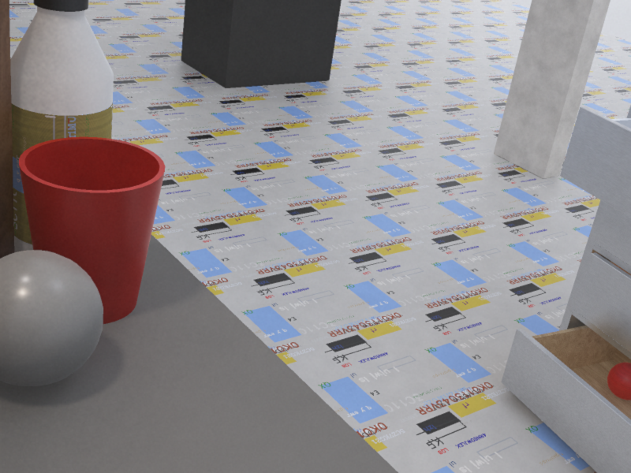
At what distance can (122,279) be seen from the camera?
0.472m

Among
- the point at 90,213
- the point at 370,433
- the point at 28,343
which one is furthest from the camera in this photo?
the point at 370,433

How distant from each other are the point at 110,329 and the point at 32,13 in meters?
3.526

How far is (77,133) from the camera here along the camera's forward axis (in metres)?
0.492

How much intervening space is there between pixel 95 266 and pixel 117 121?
2.281m

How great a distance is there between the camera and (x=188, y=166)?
2414 mm

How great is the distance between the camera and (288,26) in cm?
314.2

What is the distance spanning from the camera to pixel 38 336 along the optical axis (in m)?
0.389

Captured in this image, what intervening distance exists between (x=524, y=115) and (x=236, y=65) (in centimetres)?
104.6

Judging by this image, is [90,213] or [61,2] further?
[61,2]

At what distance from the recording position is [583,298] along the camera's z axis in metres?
1.615

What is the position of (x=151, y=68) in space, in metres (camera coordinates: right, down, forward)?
(-0.617, -0.632, 3.199)

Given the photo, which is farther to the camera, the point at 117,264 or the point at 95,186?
the point at 95,186

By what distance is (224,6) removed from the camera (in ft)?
9.883

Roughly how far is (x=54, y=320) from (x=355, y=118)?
2.665 metres

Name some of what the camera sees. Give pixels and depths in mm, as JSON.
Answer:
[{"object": "cup", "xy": [95, 216], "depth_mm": 439}]

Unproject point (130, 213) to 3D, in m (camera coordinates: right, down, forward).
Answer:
(-0.097, -0.012, 0.448)

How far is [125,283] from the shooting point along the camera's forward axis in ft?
1.558
